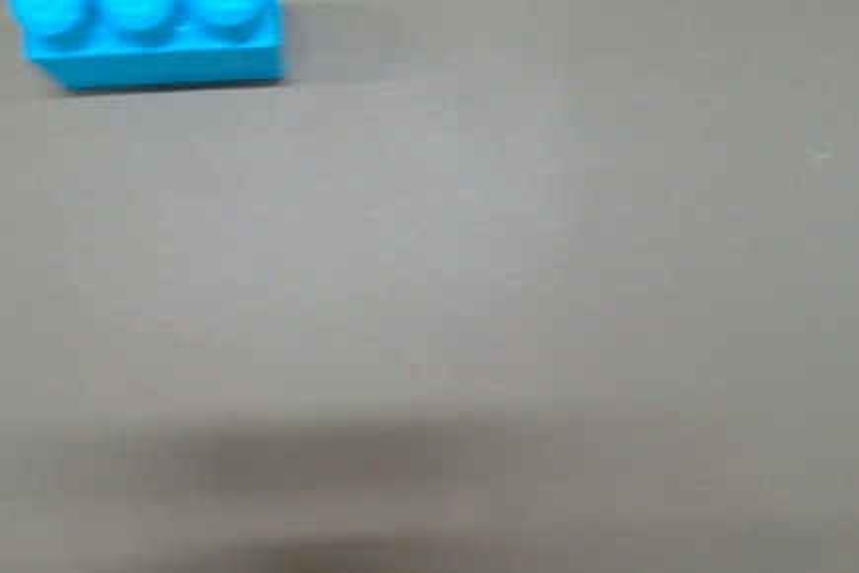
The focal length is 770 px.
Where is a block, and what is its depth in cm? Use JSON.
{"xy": [133, 22], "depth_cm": 26.9}
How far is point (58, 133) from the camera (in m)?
0.319
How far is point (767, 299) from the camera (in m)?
0.323
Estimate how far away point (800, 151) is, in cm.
31.7
